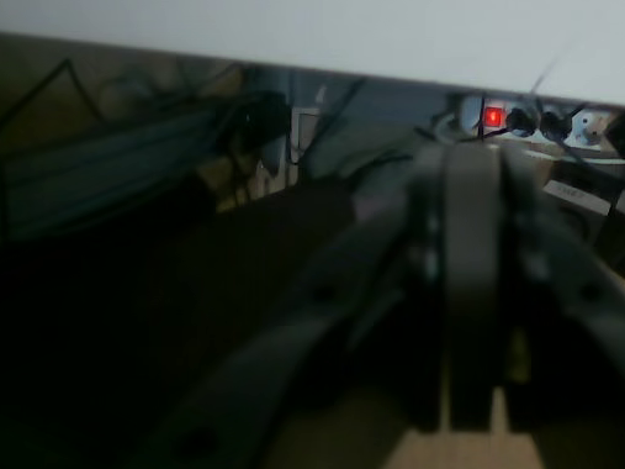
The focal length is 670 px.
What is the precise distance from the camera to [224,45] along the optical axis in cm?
18.0

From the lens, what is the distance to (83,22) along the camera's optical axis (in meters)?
0.193

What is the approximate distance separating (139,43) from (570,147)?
663 millimetres

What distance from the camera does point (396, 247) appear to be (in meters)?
0.094

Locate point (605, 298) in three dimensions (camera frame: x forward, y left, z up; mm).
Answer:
(77, -36, -8)

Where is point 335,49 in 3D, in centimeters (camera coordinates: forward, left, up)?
(16.9, -0.7, 4.6)

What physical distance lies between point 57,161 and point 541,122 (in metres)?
0.491

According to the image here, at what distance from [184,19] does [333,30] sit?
4.0cm

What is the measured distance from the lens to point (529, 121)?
2.429 feet

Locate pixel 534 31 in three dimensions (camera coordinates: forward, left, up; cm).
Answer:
(15.0, -5.2, 4.8)

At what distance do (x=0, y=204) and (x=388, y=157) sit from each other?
499 millimetres

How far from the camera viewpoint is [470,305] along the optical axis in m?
0.093

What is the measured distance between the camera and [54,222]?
0.505 metres

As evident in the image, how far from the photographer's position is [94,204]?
55.0 cm

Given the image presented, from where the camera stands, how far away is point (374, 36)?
6.49 inches

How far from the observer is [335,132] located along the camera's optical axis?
34.93 inches
